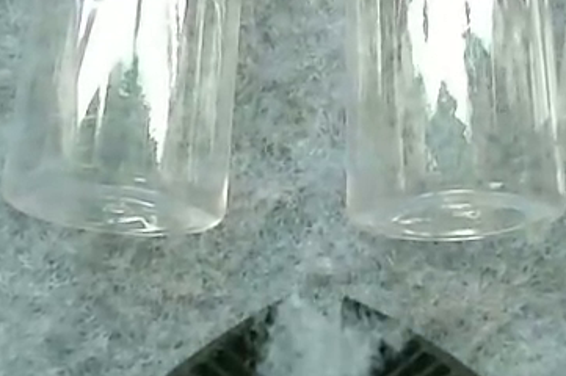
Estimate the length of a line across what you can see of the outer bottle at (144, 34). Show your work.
True size ≈ 5.1 cm
Endpoints: (32, 27), (237, 41)
Size in the image = √((237 − 32)² + (41 − 27)²) = 205 px
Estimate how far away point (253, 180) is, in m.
0.161
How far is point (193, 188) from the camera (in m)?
0.133
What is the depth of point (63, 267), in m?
0.158
